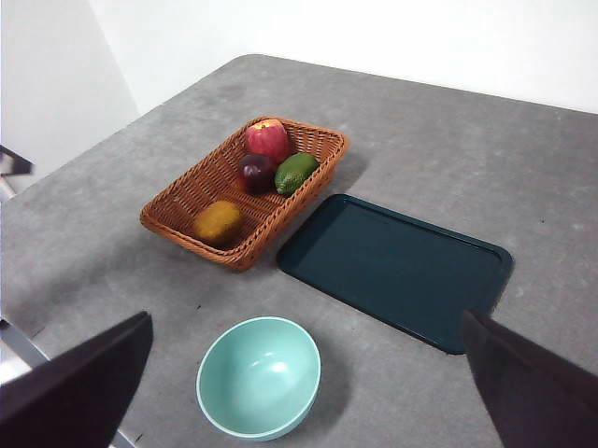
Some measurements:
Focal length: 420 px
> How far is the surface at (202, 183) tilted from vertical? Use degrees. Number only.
20
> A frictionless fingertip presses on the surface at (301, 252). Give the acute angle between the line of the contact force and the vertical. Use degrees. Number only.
0
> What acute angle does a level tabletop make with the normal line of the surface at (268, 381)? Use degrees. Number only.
86
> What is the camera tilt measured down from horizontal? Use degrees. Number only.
45
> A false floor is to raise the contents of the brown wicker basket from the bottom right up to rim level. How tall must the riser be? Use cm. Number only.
5.2
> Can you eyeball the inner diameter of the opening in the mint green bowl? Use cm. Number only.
11.1
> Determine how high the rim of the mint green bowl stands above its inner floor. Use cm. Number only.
5.1
